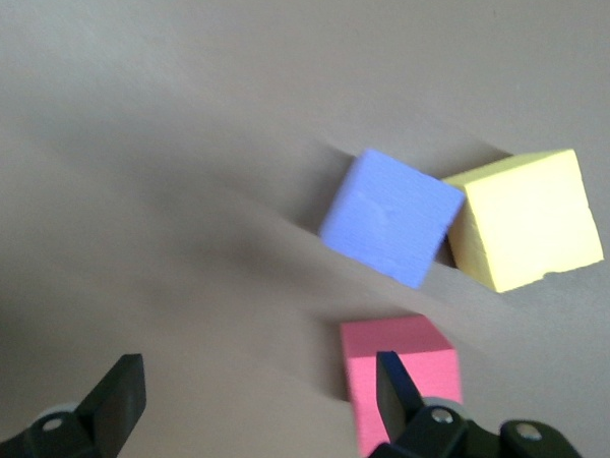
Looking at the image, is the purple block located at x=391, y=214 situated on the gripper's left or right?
Right.
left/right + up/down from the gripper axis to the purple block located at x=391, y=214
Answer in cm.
Right: 6.9 centimeters, then up: 5.4 centimeters.
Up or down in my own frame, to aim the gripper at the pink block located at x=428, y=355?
Down.
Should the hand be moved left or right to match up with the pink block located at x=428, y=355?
Right.
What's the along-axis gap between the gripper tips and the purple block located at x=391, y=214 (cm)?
Around 5.7 centimeters.
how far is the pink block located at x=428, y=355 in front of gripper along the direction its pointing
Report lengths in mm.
Around 59 millimeters.
